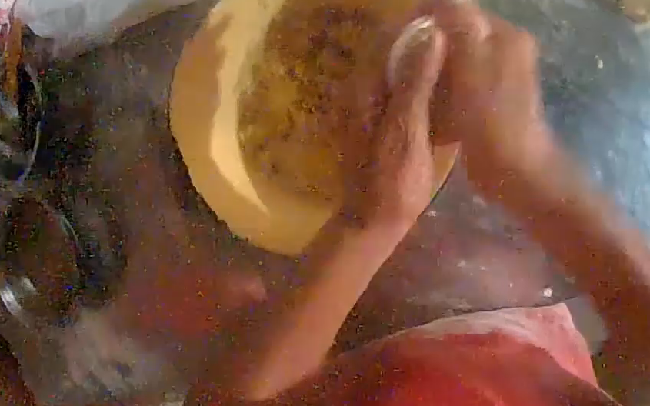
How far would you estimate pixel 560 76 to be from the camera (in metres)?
0.473

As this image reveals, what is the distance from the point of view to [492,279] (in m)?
0.500

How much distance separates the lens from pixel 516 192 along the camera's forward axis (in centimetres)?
25.6

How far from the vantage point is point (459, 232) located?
0.496m

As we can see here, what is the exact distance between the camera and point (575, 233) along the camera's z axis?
0.248 meters

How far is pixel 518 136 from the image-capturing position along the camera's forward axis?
0.812ft

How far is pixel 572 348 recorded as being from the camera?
449mm

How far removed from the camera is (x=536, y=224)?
257 millimetres
